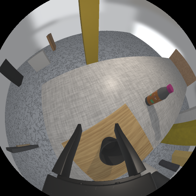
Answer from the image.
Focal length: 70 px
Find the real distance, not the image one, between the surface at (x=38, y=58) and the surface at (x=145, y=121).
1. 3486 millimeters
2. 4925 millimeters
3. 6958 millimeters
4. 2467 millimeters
4. 2467 millimeters
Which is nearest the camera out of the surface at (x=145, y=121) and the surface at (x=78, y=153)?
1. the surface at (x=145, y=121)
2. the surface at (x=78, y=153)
2. the surface at (x=78, y=153)
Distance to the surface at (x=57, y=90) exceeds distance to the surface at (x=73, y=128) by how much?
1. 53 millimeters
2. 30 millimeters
1. 53 millimeters
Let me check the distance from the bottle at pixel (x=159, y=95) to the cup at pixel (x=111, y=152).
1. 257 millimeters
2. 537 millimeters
1. 257 millimeters
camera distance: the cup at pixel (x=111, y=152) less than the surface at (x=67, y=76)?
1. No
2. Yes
2. Yes
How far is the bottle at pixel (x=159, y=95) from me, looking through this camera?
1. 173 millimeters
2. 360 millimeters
1. 173 millimeters
